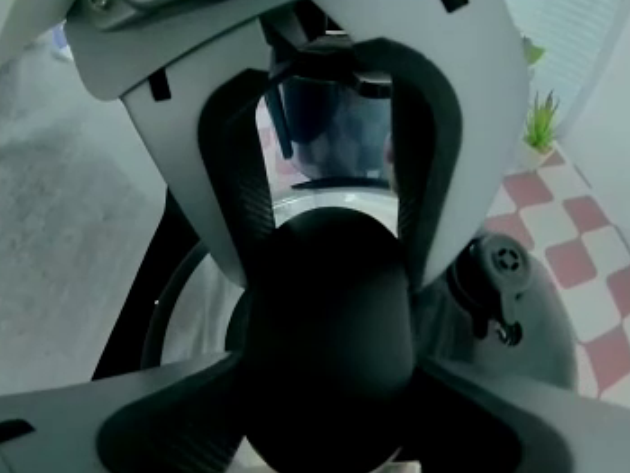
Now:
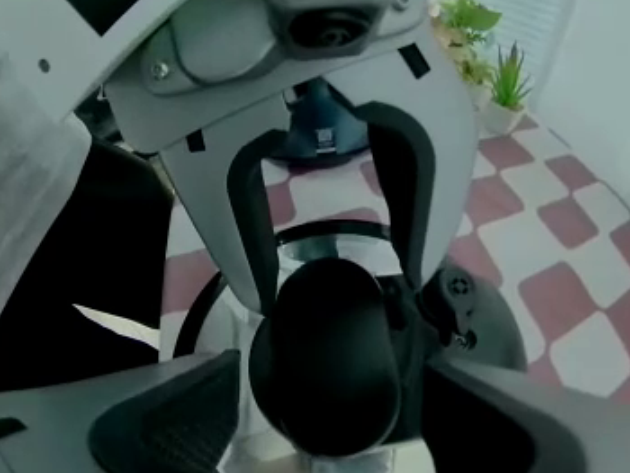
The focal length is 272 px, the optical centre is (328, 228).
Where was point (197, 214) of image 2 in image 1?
moved
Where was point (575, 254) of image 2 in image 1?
[569, 293]
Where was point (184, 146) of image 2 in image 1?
moved
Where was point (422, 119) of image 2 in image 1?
moved
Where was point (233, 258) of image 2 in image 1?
moved
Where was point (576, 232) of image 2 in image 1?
[576, 274]
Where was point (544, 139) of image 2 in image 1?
[567, 177]
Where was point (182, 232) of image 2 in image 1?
hidden
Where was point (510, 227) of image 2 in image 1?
hidden
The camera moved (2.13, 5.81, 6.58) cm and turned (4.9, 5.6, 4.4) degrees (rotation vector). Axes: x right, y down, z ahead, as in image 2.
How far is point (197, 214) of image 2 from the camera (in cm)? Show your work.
In image 1: it moved, so can't triangulate
Estimated depth ≈ 11.2 cm
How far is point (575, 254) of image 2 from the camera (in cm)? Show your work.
In image 1: (569, 293)
Lens distortion: too large to triangulate
Estimated depth ≈ 23.8 cm
